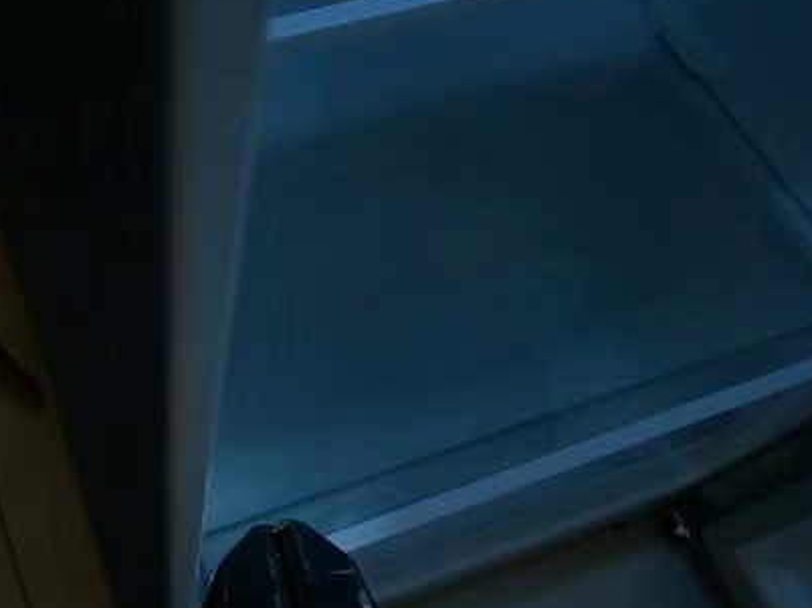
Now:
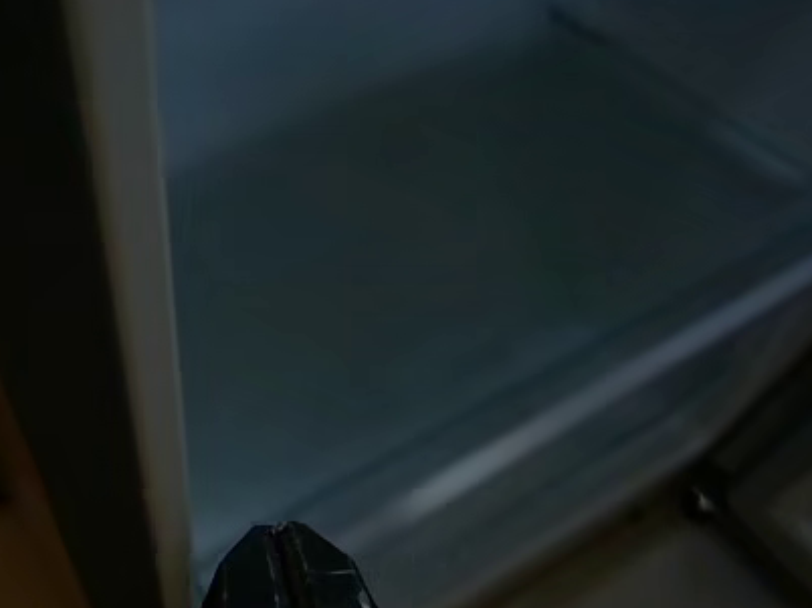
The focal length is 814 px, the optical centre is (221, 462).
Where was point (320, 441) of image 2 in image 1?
[338, 443]
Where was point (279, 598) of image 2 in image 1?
on the gripper
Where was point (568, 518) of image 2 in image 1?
[552, 523]
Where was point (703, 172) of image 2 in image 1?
[755, 242]
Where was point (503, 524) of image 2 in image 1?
[491, 522]
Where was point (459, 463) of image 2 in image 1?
[454, 487]
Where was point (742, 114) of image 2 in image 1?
[809, 191]
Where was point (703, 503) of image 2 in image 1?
[681, 531]
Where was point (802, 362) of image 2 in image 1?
[803, 429]
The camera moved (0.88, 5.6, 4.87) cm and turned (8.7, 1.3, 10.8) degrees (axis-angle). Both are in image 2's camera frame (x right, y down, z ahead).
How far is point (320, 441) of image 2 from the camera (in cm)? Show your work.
In image 1: (338, 443)
Lens distortion: small
Corrected for the turn = (338, 443) rotated by (-8.7, -1.3, -10.8) degrees = (326, 546)
Disparity in y = 546 − 441 = 105 px
Pixels from centre = 546 − 462 = 84 px
Depth = (focal length × move down − pixels from centre × move ahead) ÷ disparity = (814 × 5.6 − 84 × 4.87) ÷ 105 = (4558.4 − 409.08) ÷ 105 = 4149.32 ÷ 105 = 39.5 cm
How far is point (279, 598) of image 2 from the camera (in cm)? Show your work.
In image 1: it moves with the camera, so can't triangulate
Depth ≈ 8.5 cm
